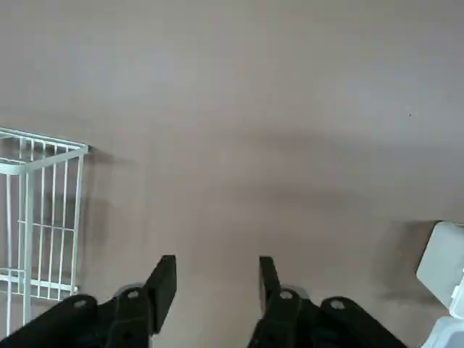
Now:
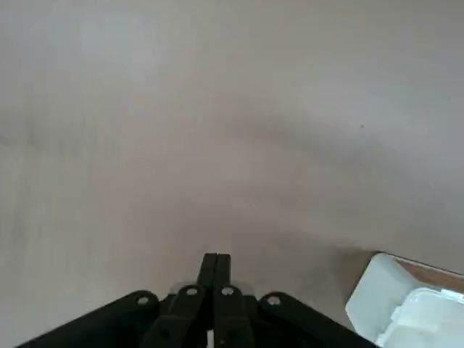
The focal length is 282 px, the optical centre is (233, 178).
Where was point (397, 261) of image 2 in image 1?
[460, 226]
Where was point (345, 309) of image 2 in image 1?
[416, 275]
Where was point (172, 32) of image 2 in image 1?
[256, 63]
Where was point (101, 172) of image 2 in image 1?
[207, 177]
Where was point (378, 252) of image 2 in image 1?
[440, 221]
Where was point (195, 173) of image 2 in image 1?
[280, 169]
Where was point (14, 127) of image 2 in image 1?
[143, 151]
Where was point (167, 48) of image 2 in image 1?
[253, 76]
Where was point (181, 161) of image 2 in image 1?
[268, 161]
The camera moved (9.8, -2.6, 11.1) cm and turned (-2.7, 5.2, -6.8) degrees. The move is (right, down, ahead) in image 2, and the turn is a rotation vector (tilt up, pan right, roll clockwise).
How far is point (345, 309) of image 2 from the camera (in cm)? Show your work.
In image 1: (416, 275)
Lens distortion: small
With the camera's turn undone = (416, 275) rotated by (2.7, -5.2, 6.8) degrees = (368, 274)
Parallax in y = 274 - 309 = -35 px
Pixels from centre = 274 - 178 = 96 px
Depth = (focal length * move down - pixels from centre * move ahead) / parallax = (282 * (-2.6) - 96 * 11.1) / (-35) = (-733.2 - 1065.6) / (-35) = -1798.8 / (-35) = 51.4 cm
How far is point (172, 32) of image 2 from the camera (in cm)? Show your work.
In image 1: (256, 63)
Lens distortion: small
With the camera's turn undone = (256, 63) rotated by (2.7, -5.2, 6.8) degrees = (245, 50)
Parallax in x = 245 - 172 = 73 px
Pixels from centre = 245 - 233 = 12 px
Depth = (focal length * move right - pixels from centre * move ahead) / parallax = (282 * 9.8 - 12 * 11.1) / 73 = (2763.6 - 133.2) / 73 = 2630.4 / 73 = 36.0 cm
